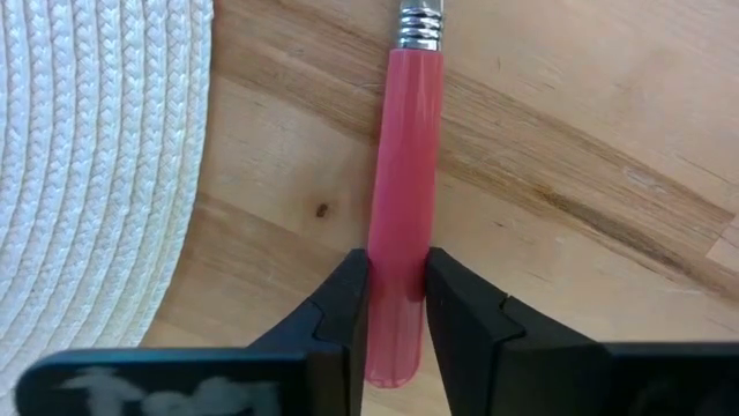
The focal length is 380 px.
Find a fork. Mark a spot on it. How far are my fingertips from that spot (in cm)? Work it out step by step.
Where the fingertips would meet: at (404, 268), depth ~ 10.9 cm
Fork: at (403, 198), depth ~ 9.7 cm
Ahead = object depth - fingertip depth = 9.7 - 10.9 = -1.2 cm
Right of the fingertips ~ -0.1 cm
Down from the fingertips ~ -2.0 cm
Straight-line distance = sqrt(ahead**2 + right**2 + down**2) = sqrt((-1.2)**2 + (-0.1)**2 + (-2.0)**2) = 2.3 cm
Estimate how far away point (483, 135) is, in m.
0.10
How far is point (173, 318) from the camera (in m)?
0.11
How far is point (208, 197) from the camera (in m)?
0.10
